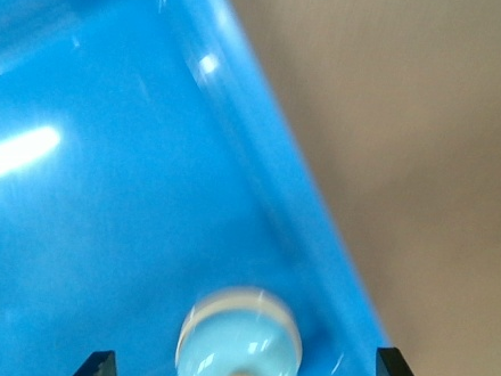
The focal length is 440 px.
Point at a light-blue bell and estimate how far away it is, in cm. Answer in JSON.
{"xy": [240, 354], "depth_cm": 19.5}
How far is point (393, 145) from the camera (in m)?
0.219
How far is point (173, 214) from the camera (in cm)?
21.6
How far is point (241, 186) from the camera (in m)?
0.215
